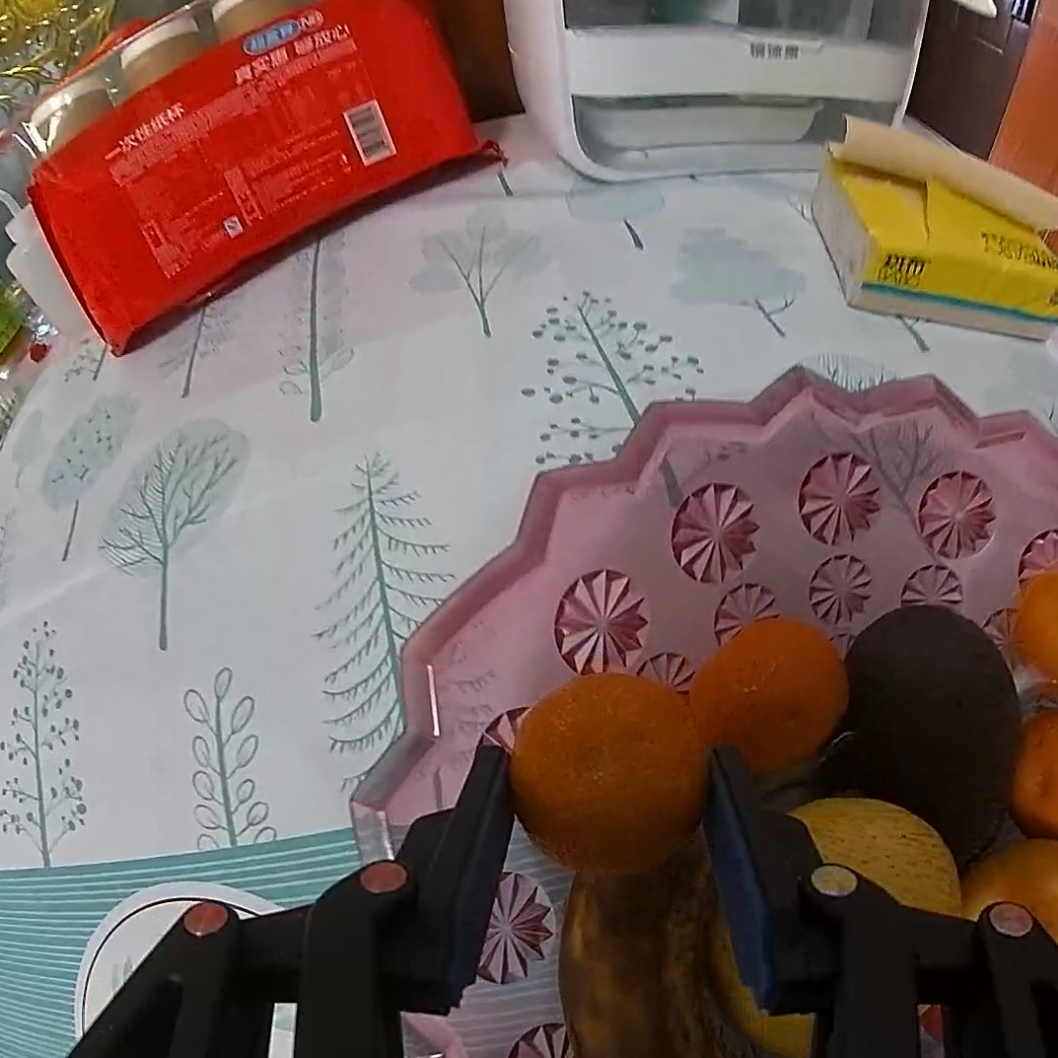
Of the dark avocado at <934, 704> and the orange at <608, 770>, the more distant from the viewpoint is the dark avocado.
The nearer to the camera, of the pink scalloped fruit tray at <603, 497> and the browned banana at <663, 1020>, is the browned banana.
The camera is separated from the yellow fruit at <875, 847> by 11.8 centimetres.
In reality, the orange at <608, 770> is 3.6 centimetres wide.
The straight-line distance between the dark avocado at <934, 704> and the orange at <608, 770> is 9.4 centimetres.
